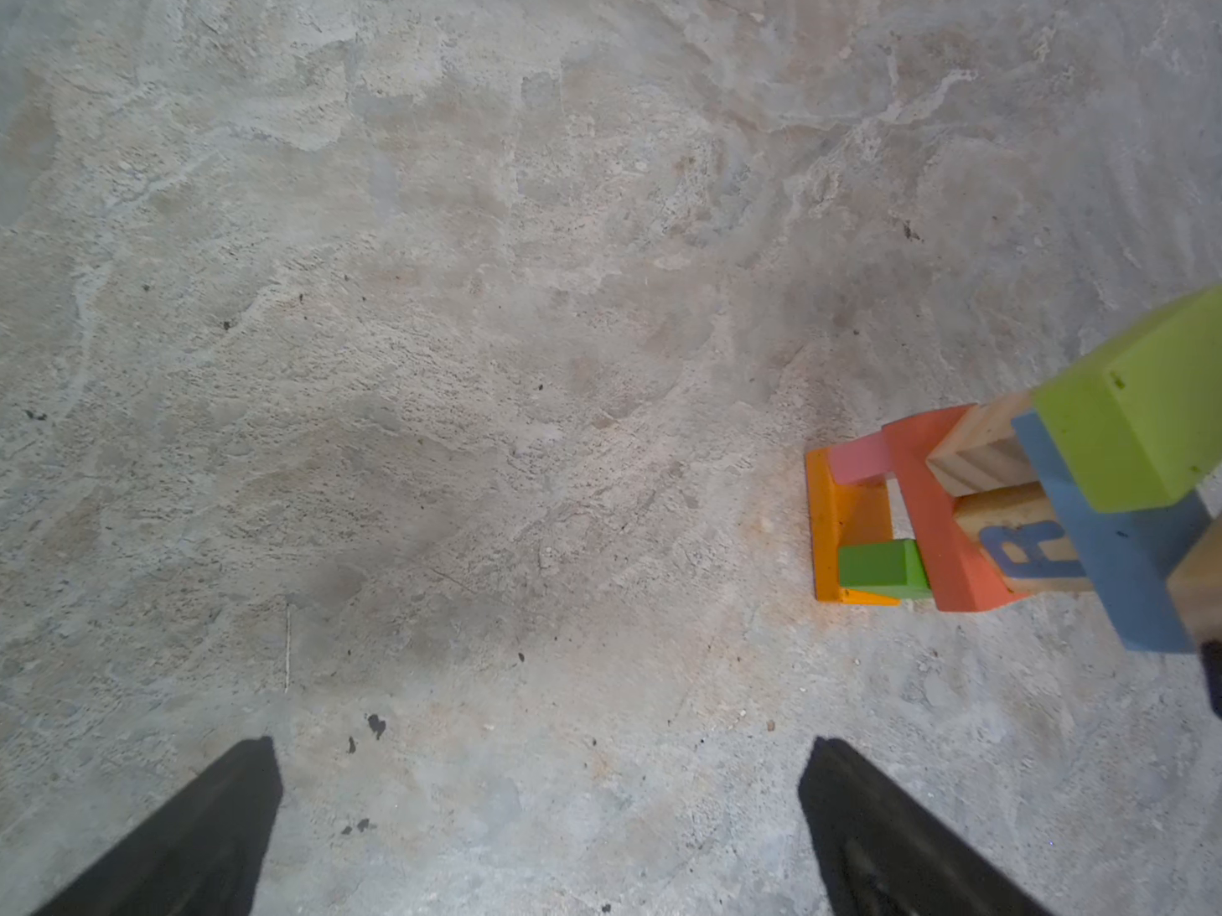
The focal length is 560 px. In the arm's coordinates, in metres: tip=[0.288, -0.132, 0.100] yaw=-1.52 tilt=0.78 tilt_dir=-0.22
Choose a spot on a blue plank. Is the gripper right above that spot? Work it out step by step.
Blue plank: at (1135, 544)
Spot straight below the gripper: (457, 697)
Gap right in the image ≈ 0.145 m
Gap up in the image ≈ 0.039 m
Image right, in the arm's axes = (cos(yaw), sin(yaw)) = (cos(-1.52), sin(-1.52)) = (0.051, -0.999)
Image up, in the arm's axes = (-sin(yaw), cos(yaw)) = (0.999, 0.051)
Move = gap right * image right + gap up * image up = 0.145 * (0.051, -0.999) + 0.039 * (0.999, 0.051) = (0.046, -0.143) m
New position = tip + move = (0.288, -0.132) + (0.046, -0.143) = (0.334, -0.275) m
Length of the move = sqrt(0.046^2 + (-0.143)^2) = 0.150 m
Lined up (within 0.02 m)? 0.150 >= 0.02, so no
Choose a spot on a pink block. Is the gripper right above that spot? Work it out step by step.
Pink block: at (862, 460)
Spot straight below the gripper: (457, 697)
Gap right in the image ≈ 0.144 m
Gap up in the image ≈ 0.076 m
Image right, in the arm's axes = (cos(yaw), sin(yaw)) = (cos(-1.52), sin(-1.52)) = (0.051, -0.999)
Image up, in the arm's axes = (-sin(yaw), cos(yaw)) = (0.999, 0.051)
Move = gap right * image right + gap up * image up = 0.144 * (0.051, -0.999) + 0.076 * (0.999, 0.051) = (0.083, -0.140) m
New position = tip + move = (0.288, -0.132) + (0.083, -0.140) = (0.371, -0.272) m
Length of the move = sqrt(0.083^2 + (-0.140)^2) = 0.163 m
Lined up (within 0.02 m)? 0.163 >= 0.02, so no
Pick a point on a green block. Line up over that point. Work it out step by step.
Green block: at (878, 568)
Spot straight below the gripper: (457, 697)
Gap right in the image ≈ 0.141 m
Gap up in the image ≈ 0.038 m
Image right, in the arm's axes = (cos(yaw), sin(yaw)) = (cos(-1.52), sin(-1.52)) = (0.051, -0.999)
Image up, in the arm's axes = (-sin(yaw), cos(yaw)) = (0.999, 0.051)
Move = gap right * image right + gap up * image up = 0.141 * (0.051, -0.999) + 0.038 * (0.999, 0.051) = (0.045, -0.139) m
New position = tip + move = (0.288, -0.132) + (0.045, -0.139) = (0.333, -0.271) m
Length of the move = sqrt(0.045^2 + (-0.139)^2) = 0.146 m
Lined up before moving (within 0.02 m)? 0.146 >= 0.02, so no
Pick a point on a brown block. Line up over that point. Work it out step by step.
Brown block: at (979, 460)
Spot straight below the gripper: (457, 697)
Gap right in the image ≈ 0.138 m
Gap up in the image ≈ 0.064 m
Image right, in the arm's axes = (cos(yaw), sin(yaw)) = (cos(-1.52), sin(-1.52)) = (0.051, -0.999)
Image up, in the arm's axes = (-sin(yaw), cos(yaw)) = (0.999, 0.051)
Move = gap right * image right + gap up * image up = 0.138 * (0.051, -0.999) + 0.064 * (0.999, 0.051) = (0.071, -0.135) m
New position = tip + move = (0.288, -0.132) + (0.071, -0.135) = (0.359, -0.267) m
Length of the move = sqrt(0.071^2 + (-0.135)^2) = 0.153 m
Lined up before moving (within 0.02 m)? 0.153 >= 0.02, so no
